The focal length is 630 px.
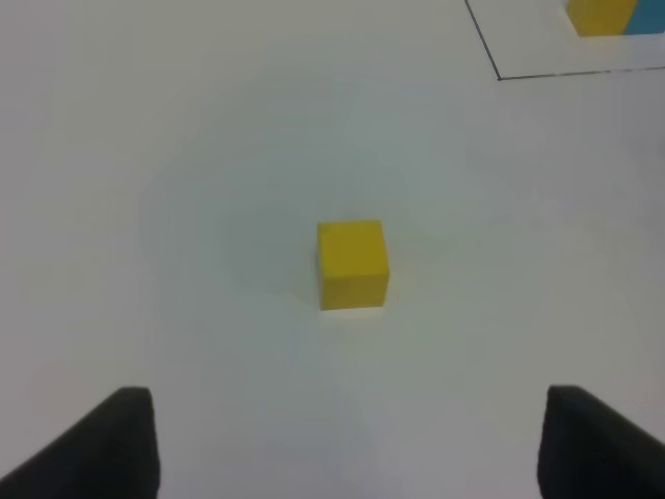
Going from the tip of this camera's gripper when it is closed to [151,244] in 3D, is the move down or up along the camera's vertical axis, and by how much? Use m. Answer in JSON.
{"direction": "up", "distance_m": 0.036}

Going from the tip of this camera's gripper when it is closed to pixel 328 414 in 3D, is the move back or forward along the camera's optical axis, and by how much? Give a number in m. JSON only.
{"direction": "forward", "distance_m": 0.221}

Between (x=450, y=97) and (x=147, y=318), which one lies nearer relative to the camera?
(x=147, y=318)

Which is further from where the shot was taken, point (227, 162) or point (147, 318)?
point (227, 162)

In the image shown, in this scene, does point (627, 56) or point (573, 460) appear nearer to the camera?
point (573, 460)

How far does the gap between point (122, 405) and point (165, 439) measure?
0.235 meters

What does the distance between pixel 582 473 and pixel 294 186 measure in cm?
35.6

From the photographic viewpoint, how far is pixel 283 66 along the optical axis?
0.512 meters

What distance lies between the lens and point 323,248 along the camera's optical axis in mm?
366

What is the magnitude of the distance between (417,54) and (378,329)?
265 mm

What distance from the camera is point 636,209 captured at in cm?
44.6

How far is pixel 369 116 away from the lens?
1.590ft

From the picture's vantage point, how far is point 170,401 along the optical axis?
1.123 feet

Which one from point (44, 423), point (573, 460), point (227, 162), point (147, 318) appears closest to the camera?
point (573, 460)

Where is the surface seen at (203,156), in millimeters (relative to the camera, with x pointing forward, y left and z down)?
(449, 96, -69)

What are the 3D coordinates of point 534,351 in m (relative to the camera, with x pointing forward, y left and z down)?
(0.375, -0.116, 0.058)

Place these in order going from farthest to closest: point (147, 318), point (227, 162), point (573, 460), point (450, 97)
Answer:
point (450, 97), point (227, 162), point (147, 318), point (573, 460)

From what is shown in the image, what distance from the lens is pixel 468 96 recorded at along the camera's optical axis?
506mm

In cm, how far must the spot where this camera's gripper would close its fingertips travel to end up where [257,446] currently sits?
22.4

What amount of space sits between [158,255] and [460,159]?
0.225m

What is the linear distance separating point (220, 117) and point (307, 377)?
219mm

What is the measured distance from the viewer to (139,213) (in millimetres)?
416

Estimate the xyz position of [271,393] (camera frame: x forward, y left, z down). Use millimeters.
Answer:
(349, 37, 77)

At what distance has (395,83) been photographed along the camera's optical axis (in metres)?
0.508

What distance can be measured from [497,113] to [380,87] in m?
0.094

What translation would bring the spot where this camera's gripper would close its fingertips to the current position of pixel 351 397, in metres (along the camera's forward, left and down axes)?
(0.227, -0.004, 0.050)

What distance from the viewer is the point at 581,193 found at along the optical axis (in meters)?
0.452
